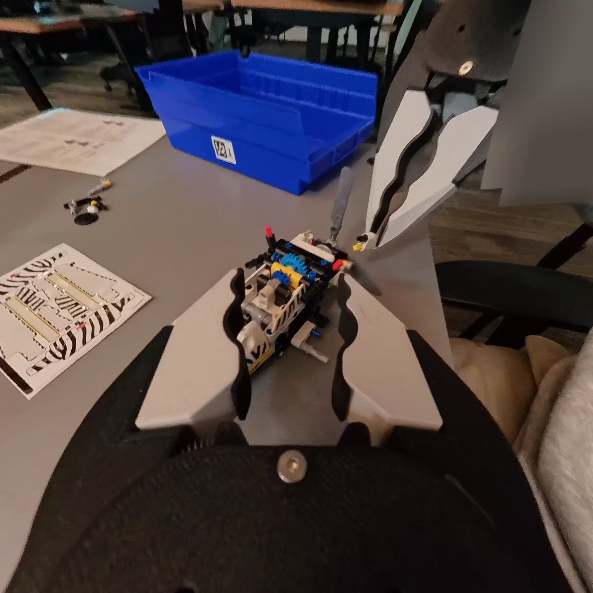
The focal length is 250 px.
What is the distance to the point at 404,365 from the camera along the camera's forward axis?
0.077 meters

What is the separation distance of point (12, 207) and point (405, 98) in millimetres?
454

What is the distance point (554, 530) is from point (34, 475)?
1.076ft

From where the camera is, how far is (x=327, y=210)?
13.01 inches

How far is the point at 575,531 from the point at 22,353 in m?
0.400

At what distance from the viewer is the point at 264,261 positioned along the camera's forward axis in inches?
7.25

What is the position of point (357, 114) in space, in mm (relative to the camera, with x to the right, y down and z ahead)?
(101, -300, 411)

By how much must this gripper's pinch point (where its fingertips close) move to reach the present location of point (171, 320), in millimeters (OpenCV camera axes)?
(-109, 35, 66)

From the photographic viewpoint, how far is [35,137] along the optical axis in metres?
0.434

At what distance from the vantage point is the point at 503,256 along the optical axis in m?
1.319

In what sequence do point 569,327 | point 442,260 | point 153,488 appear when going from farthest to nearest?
point 442,260 > point 569,327 > point 153,488

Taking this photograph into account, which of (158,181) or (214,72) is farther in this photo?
(214,72)

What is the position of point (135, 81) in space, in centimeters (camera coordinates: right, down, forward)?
(-110.3, -147.3, 170.1)

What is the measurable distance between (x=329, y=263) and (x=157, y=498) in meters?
0.163

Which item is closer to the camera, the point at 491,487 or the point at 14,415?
the point at 491,487

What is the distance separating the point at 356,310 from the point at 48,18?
258.8cm

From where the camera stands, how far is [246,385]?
0.071 metres

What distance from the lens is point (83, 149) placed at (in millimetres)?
413

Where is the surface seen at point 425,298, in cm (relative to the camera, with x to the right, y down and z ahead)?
(12.6, 0.2, 24.3)

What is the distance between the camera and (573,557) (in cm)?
15.2

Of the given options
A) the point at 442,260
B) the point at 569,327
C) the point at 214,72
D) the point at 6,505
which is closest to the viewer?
the point at 6,505

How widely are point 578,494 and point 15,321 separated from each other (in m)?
0.437

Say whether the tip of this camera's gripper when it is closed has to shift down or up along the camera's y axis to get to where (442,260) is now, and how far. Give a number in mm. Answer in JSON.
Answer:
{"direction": "up", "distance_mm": 170}

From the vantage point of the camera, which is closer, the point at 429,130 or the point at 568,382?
the point at 429,130

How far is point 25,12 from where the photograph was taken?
4.930 feet

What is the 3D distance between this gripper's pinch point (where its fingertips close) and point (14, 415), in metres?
0.213

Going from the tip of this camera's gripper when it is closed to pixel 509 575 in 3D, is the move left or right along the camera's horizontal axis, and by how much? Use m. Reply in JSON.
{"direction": "right", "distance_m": 0.033}
